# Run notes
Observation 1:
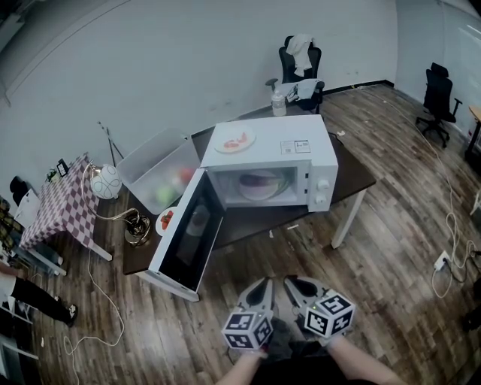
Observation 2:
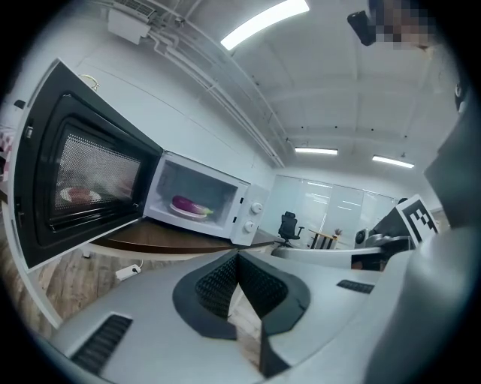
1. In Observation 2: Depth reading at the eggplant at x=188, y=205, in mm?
407
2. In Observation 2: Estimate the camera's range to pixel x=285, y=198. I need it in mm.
3837
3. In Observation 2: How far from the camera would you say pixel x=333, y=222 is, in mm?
2817
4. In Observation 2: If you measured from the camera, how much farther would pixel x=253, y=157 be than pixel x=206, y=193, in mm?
2970
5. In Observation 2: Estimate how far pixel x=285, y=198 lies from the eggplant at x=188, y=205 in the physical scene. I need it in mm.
3877
